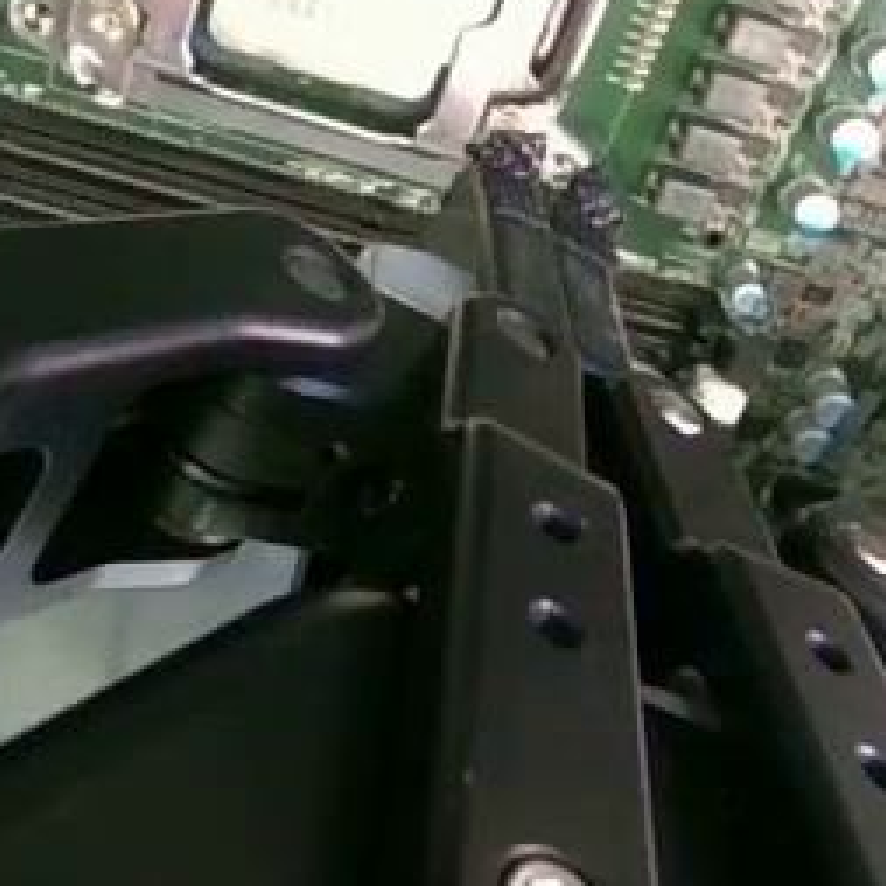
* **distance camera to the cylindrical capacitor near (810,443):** 27 cm.
